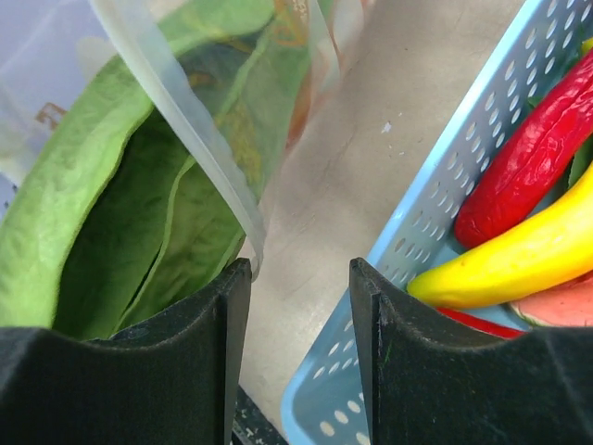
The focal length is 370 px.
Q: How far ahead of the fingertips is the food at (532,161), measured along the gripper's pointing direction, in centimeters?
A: The food at (532,161) is 5.0cm ahead.
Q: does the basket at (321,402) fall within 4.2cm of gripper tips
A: no
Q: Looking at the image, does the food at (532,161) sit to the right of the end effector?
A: yes
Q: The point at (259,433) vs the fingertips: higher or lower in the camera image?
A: The point at (259,433) is lower in the camera image.
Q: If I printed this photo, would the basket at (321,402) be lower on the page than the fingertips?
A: Yes.
